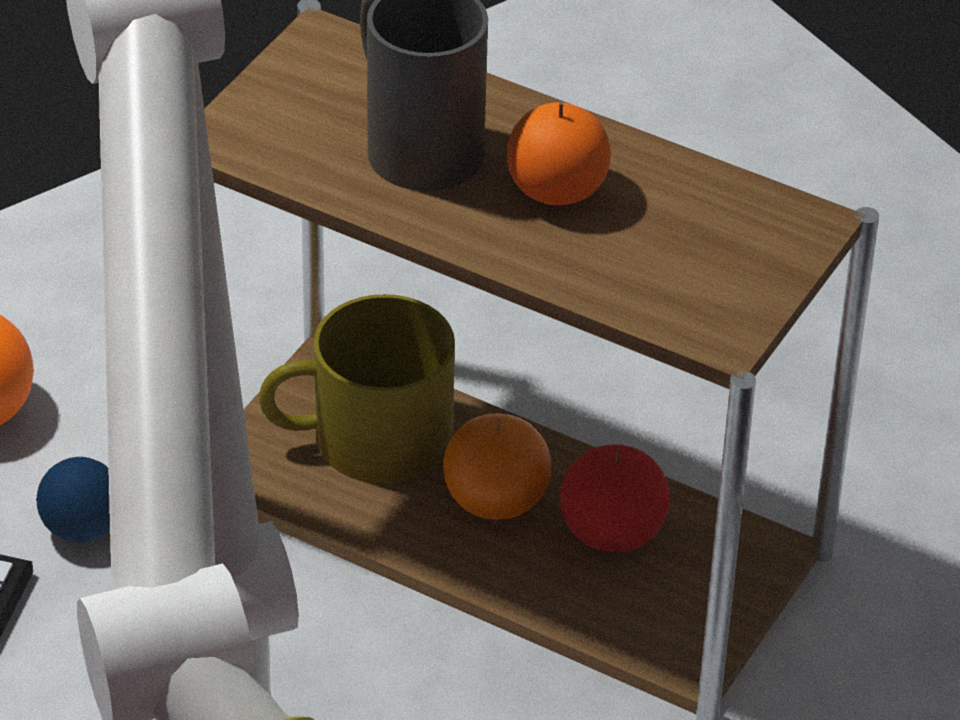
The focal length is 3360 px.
Input: Compared with the surface at (96, 357), is the surface at (263, 569) closer to the camera?
Output: yes
Input: does the mug at pixel (376, 416) sit further than 400 centimeters away from the lens
Output: no
Input: Work out how far the surface at (938, 656) is from the camera's viewpoint. Tell me briefly.
Output: Measured from the camera, the surface at (938, 656) is 210 centimeters away.
Input: Depth to the surface at (282, 312), please. Tell me briefly.
Output: Measured from the camera, the surface at (282, 312) is 231 centimeters away.
Input: Give me the depth of the ball at pixel (75, 499). Tell me briefly.
Output: The ball at pixel (75, 499) is at a depth of 211 centimeters.
